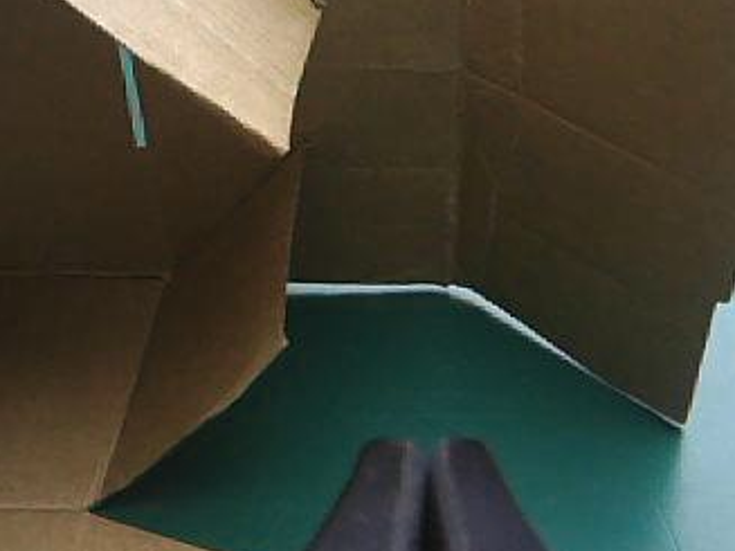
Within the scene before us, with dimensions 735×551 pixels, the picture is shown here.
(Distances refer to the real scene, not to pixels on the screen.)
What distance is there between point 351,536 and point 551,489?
24.0 cm

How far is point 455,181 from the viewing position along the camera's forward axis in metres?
0.35

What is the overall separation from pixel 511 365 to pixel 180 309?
11.0 cm

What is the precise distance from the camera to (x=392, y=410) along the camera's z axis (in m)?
0.35

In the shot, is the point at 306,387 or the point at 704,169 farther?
the point at 306,387

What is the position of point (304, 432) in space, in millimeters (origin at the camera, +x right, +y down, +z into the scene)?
(-19, 48, 345)

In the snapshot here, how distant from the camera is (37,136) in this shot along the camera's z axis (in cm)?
34.9

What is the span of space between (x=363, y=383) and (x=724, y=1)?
17.0cm

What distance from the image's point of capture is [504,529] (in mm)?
98

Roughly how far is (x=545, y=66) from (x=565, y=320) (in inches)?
3.70

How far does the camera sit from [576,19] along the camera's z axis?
27.9cm

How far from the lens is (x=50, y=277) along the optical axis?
399 millimetres

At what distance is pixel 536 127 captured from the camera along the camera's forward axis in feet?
1.02

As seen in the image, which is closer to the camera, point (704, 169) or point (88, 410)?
point (704, 169)

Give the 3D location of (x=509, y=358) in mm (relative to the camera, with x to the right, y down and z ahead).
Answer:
(47, 27, 366)

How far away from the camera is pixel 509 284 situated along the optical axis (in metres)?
0.37

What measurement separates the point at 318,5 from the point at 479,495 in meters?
0.22

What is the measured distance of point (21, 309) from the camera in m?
0.39

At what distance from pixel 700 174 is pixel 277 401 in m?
0.15

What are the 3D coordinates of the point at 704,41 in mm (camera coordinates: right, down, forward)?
(79, -55, 256)

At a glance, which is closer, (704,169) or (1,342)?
(704,169)
